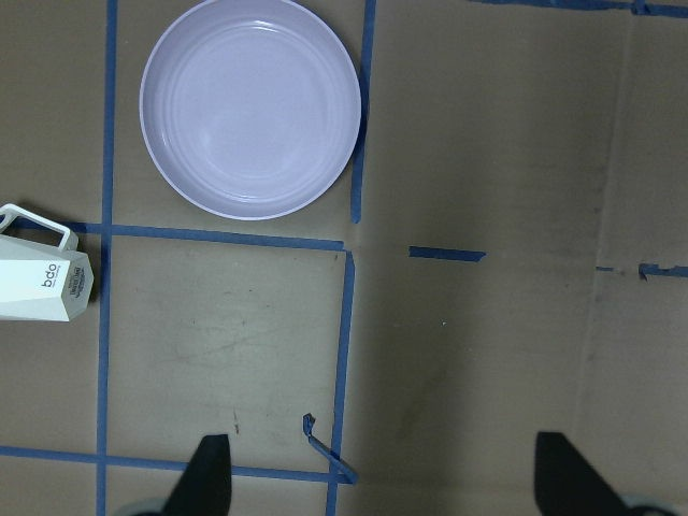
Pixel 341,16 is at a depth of 45.7 cm.
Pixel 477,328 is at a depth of 49.2 cm.
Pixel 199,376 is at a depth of 50.2 cm.
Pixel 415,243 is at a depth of 48.2 cm.
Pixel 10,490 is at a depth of 52.0 cm.
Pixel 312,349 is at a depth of 49.7 cm.
